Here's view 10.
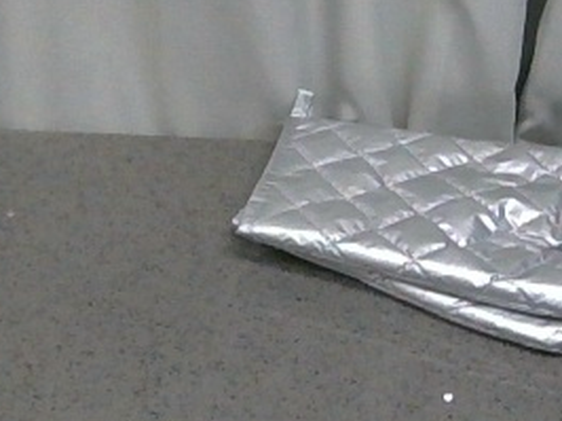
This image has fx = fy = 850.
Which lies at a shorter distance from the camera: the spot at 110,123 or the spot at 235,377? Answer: spot at 235,377
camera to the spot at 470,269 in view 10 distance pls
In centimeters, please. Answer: 48.5
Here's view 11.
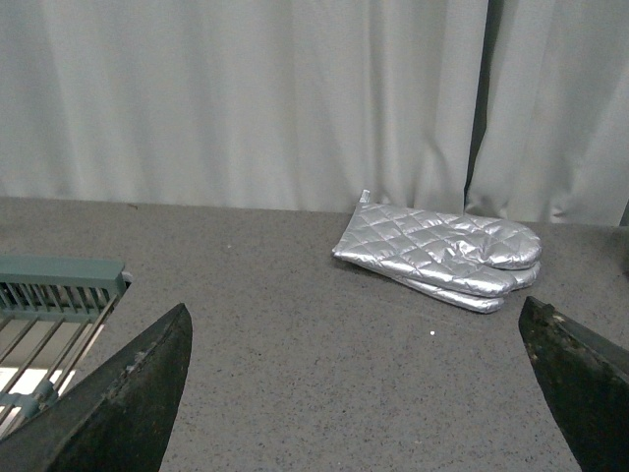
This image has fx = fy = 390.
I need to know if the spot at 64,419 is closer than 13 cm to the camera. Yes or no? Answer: yes
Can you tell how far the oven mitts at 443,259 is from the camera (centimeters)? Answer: 49.4
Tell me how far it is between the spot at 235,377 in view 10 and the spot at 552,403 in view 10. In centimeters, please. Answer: 16.7
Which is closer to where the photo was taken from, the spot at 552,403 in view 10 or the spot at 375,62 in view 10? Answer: spot at 552,403 in view 10
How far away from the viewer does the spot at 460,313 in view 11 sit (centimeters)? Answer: 46.7
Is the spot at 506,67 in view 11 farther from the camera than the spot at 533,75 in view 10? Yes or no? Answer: no
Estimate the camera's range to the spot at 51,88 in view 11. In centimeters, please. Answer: 57.0
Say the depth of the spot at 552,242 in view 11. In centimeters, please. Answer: 59.8
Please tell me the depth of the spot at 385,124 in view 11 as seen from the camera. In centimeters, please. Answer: 56.9
